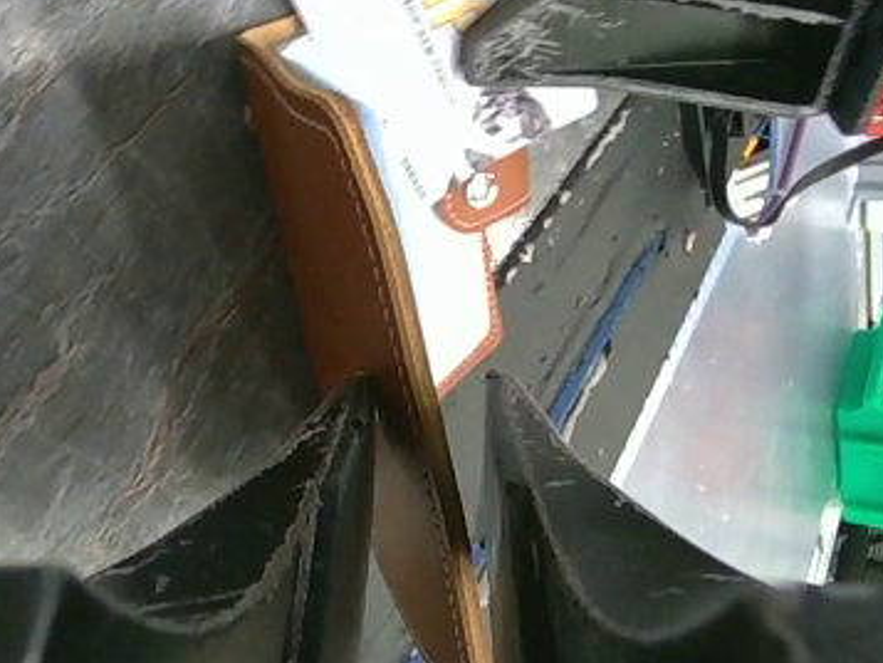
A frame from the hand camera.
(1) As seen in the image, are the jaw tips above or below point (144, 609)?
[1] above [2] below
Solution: 1
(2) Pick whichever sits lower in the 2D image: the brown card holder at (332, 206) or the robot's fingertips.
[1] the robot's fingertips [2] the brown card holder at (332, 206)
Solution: 1
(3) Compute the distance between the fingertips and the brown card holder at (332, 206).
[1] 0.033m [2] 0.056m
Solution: 1
